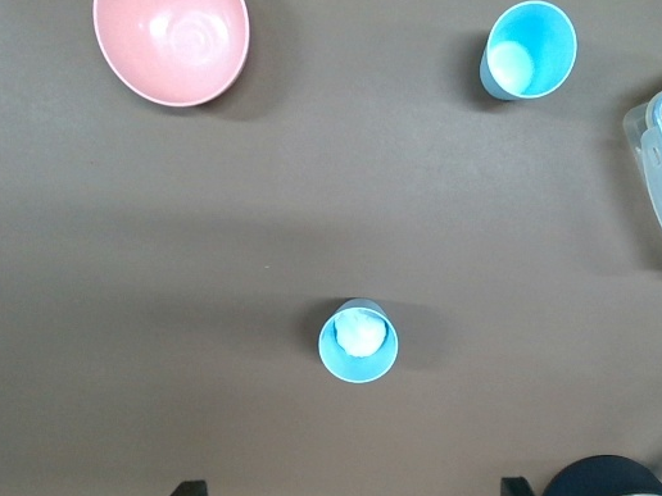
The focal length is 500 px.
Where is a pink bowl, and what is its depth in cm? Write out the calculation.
Location: (176, 49)
Endpoints: (101, 50), (246, 50)
Size in pixels = 246 - 101 = 145 px
Real size: about 12.7 cm
Depth = focal length * real size / size in pixels = 500 * 12.7 / 145 = 43.8 cm
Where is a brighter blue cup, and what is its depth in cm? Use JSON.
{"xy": [530, 53], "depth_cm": 47.8}
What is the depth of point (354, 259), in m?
0.536
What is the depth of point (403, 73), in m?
0.489
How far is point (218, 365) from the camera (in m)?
0.565
